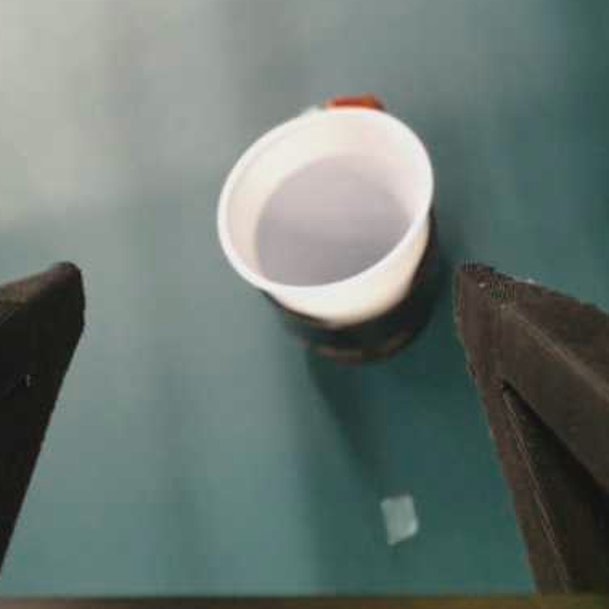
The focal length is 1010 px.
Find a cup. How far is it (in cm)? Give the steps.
Location: (325, 225)
Edges: (262, 137), (423, 303)
Size in pixels = √((423 - 262)² + (303 - 137)²) = 231 px
Real size ≈ 8.9 cm
Distance = focal length · real size / size in pixels = 1010 · 8.9 / 231 = 38.9 cm
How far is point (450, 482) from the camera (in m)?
0.41
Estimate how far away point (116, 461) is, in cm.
43.6
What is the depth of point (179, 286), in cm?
45.9
